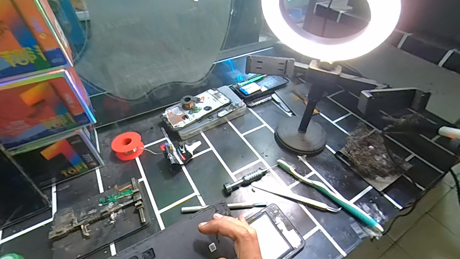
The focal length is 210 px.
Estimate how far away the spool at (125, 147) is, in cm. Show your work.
Edges: (110, 146), (144, 146)
Real size across the view ~ 6.6 cm
Apparent size = 144 - 110 = 34 px
Distance from the camera = focal length * real size / apparent size = 210 * 6.6 / 34 = 40.8 cm
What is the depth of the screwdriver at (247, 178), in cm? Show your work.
Edges: (223, 191), (277, 164)
Real size across the view ~ 11.1 cm
Apparent size = sqrt((277 - 223)**2 + (191 - 164)**2) = 60 px
Distance from the camera = focal length * real size / apparent size = 210 * 11.1 / 60 = 38.9 cm
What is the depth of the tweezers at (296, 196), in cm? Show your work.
Edges: (251, 184), (339, 210)
Real size across the view ~ 15.6 cm
Apparent size = sqrt((339 - 251)**2 + (210 - 184)**2) = 92 px
Distance from the camera = focal length * real size / apparent size = 210 * 15.6 / 92 = 35.6 cm
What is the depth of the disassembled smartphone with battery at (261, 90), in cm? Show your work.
Edges: (237, 94), (287, 78)
Real size across the view ~ 14.2 cm
Apparent size = sqrt((287 - 237)**2 + (94 - 78)**2) = 52 px
Distance from the camera = focal length * real size / apparent size = 210 * 14.2 / 52 = 57.3 cm
